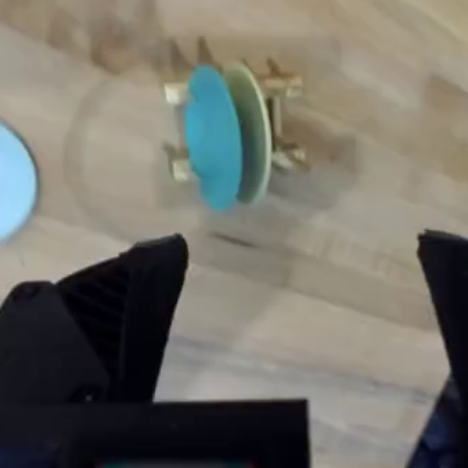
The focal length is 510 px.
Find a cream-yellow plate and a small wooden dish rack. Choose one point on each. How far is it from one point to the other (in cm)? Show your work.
Cream-yellow plate: pixel (255, 130), depth ~ 37.5 cm
Small wooden dish rack: pixel (287, 83), depth ~ 46.7 cm
Gap across the image ~ 6.2 cm
Depth gap = 46.7 - 37.5 = 9.2 cm
Total distance = sqrt(gap across the image**2 + depth gap**2) = sqrt(6.2**2 + 9.2**2) = 11.1 cm
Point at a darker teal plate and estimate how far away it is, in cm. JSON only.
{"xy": [212, 136], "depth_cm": 40.7}
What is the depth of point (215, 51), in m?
0.453
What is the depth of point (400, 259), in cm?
58.2
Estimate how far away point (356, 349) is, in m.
0.591
